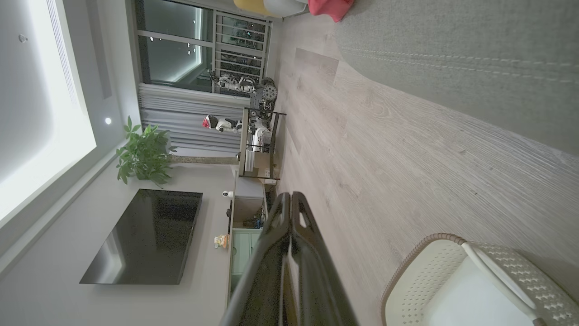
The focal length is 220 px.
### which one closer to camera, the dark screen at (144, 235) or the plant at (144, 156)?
The dark screen.

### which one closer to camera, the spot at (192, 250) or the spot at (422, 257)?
The spot at (422, 257).

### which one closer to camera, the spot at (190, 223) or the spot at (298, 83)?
The spot at (298, 83).

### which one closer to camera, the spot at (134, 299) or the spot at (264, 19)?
The spot at (134, 299).

